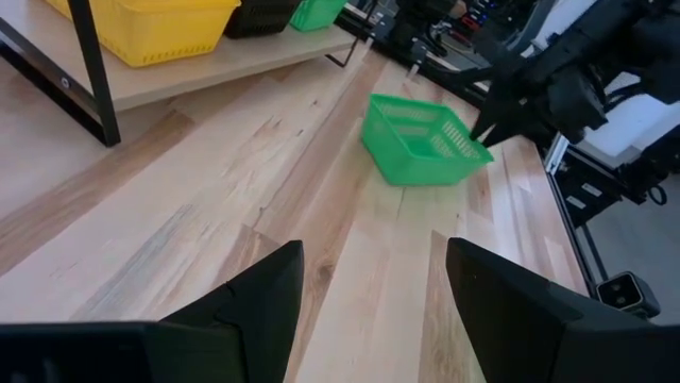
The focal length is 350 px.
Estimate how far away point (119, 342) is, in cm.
3.5
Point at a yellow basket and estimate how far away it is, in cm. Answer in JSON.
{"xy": [154, 31], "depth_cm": 26.0}
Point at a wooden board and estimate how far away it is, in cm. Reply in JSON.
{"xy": [241, 57], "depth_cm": 36.2}
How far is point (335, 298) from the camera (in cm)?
27.2
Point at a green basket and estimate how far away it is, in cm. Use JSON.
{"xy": [430, 144], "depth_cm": 51.1}
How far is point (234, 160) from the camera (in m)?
0.324
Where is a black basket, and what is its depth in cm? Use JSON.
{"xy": [260, 17], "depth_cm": 37.6}
